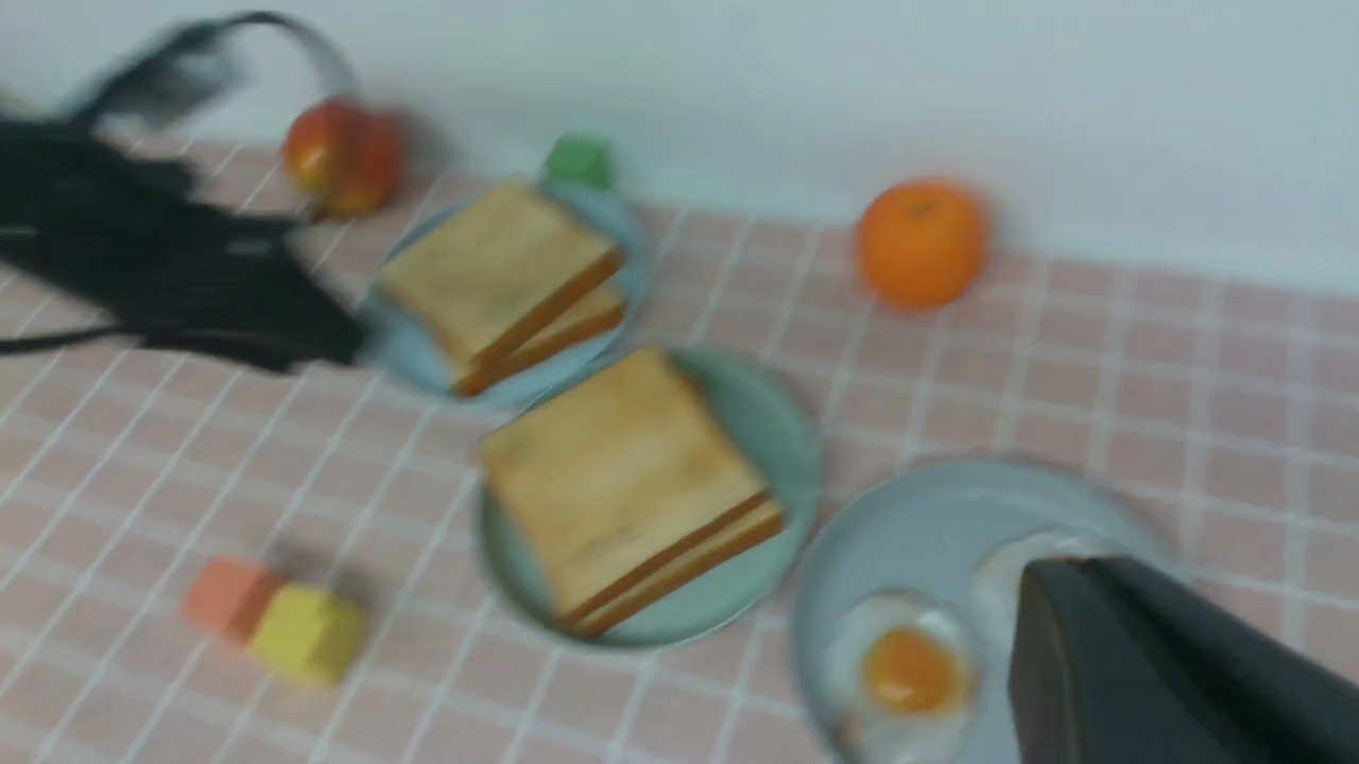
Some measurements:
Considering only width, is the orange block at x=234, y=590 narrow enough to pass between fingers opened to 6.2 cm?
yes
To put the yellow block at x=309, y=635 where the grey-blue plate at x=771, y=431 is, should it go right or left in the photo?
right
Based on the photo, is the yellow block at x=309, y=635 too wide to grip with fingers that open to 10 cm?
no
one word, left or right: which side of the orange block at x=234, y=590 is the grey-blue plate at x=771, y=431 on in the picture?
right
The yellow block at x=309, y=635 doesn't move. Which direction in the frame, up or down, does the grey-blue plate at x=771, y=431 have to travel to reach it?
down
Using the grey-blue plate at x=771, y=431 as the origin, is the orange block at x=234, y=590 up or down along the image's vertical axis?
down
